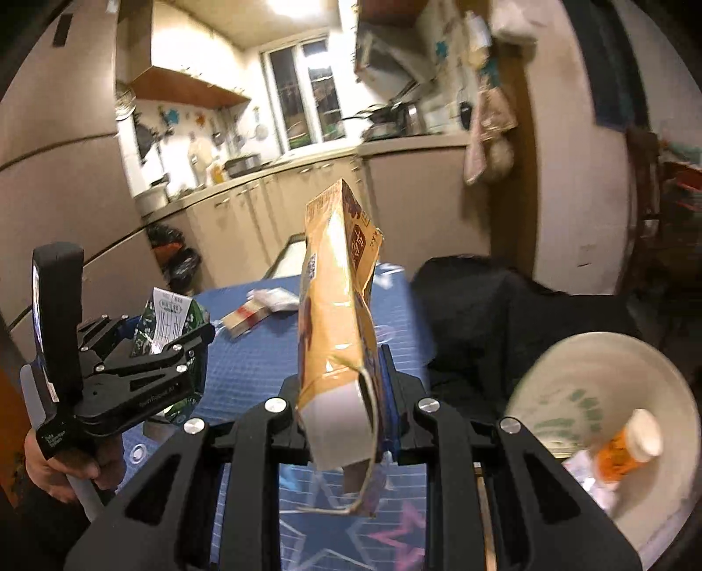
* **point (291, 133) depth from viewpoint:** 257 cm
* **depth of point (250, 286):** 65 cm
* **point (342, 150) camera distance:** 231 cm
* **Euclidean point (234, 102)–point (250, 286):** 262 cm
